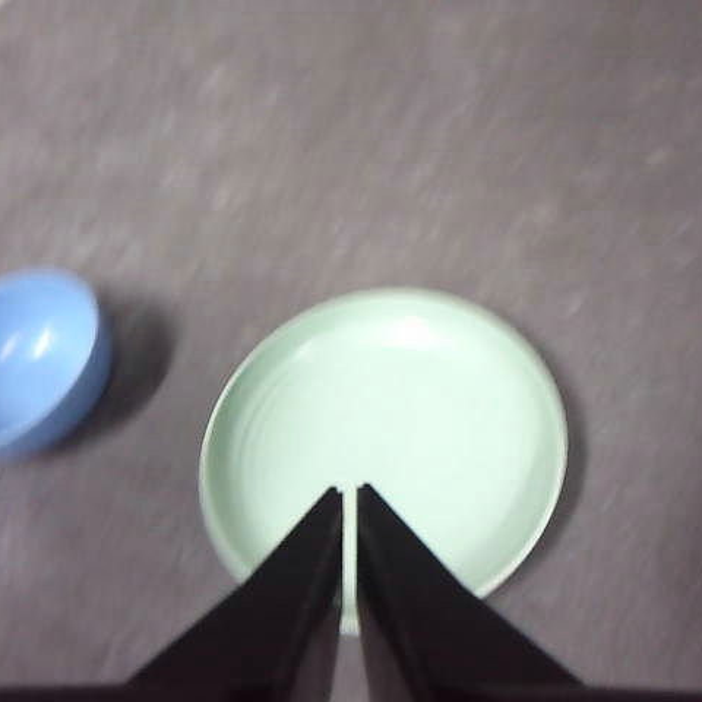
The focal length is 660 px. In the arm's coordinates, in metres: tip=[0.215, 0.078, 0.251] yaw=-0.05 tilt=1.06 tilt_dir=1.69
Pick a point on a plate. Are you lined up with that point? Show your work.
Plate: at (388, 430)
Where the gripper would land if it went straight down: below the picture
Error right in the picture ≈ -0.039 m
Error up in the picture ≈ 0.148 m
Picture right, in the arm's axes = (cos(yaw), sin(yaw)) = (cos(-0.05), sin(-0.05)) = (0.999, -0.050)
Picture up, in the arm's axes = (-sin(yaw), cos(yaw)) = (0.050, 0.999)
Move = error right * picture right + error up * picture up = -0.039 * (0.999, -0.050) + 0.148 * (0.050, 0.999) = (-0.032, 0.150) m
New position = tip + move = (0.215, 0.078) + (-0.032, 0.150) = (0.183, 0.228) m
Distance to move = sqrt((-0.032)^2 + 0.150^2) = 0.153 m
Lined up (within 0.02 m)? 0.153 >= 0.02, so no
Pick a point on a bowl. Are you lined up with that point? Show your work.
Bowl: at (3, 361)
Where the gripper would land if it went straight down: below the picture
Error right in the picture ≈ -0.317 m
Error up in the picture ≈ 0.234 m
Picture right, in the arm's axes = (cos(yaw), sin(yaw)) = (cos(-0.05), sin(-0.05)) = (0.999, -0.050)
Picture up, in the arm's axes = (-sin(yaw), cos(yaw)) = (0.050, 0.999)
Move = error right * picture right + error up * picture up = -0.317 * (0.999, -0.050) + 0.234 * (0.050, 0.999) = (-0.305, 0.250) m
New position = tip + move = (0.215, 0.078) + (-0.305, 0.250) = (-0.090, 0.328) m
Distance to move = sqrt((-0.305)^2 + 0.250^2) = 0.394 m
Lined up (within 0.02 m)? 0.394 >= 0.02, so no
